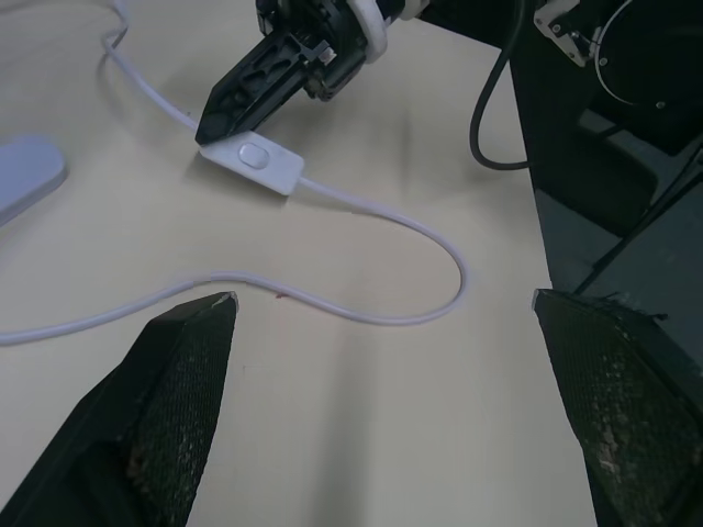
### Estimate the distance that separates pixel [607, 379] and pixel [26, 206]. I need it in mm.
Just about 258 mm.

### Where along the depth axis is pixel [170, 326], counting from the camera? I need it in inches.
It's roughly 3.0 in from the lens.

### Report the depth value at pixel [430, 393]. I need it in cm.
It's about 21.1 cm away.

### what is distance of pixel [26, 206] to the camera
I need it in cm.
21.8 cm, roughly.

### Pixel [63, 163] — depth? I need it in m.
It's roughly 0.235 m from the lens.

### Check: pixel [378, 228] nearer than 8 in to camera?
Nope

